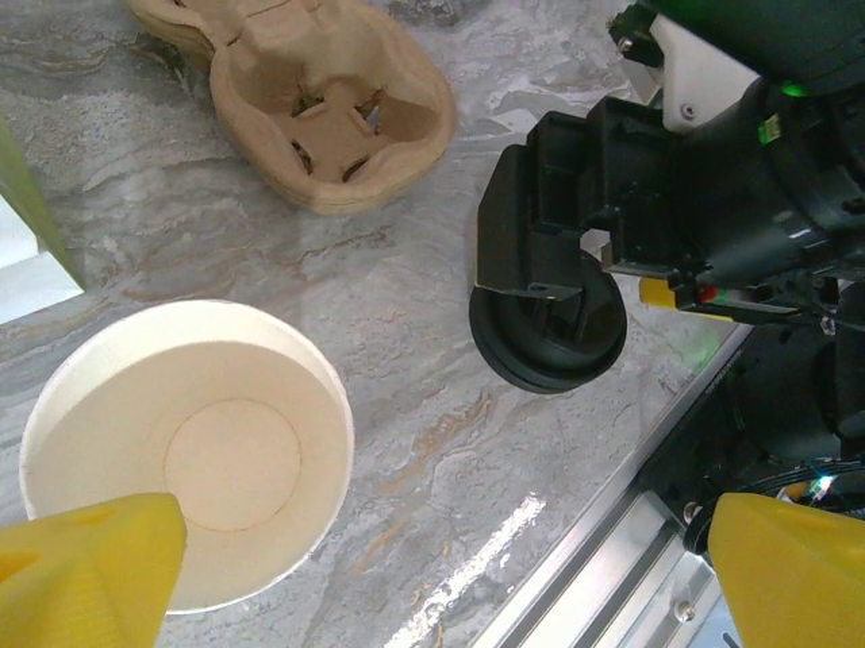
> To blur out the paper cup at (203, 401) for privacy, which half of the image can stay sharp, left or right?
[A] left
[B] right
B
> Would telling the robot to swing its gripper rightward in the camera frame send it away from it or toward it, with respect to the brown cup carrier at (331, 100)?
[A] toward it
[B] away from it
B
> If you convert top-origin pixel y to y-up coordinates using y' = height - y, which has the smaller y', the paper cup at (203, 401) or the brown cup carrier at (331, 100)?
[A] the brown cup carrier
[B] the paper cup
B
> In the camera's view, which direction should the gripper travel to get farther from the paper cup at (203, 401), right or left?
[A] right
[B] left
A
